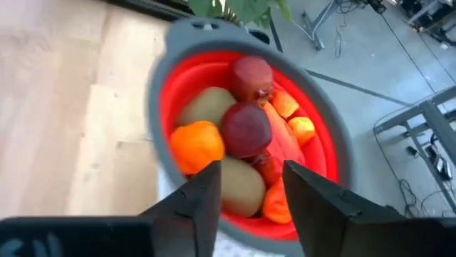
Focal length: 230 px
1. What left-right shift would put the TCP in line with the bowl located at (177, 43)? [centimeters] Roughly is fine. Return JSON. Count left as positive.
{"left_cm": 5}
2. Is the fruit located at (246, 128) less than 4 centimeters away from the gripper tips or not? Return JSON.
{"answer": false}
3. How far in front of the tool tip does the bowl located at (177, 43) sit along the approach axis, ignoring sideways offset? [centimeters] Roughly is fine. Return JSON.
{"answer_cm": 10}
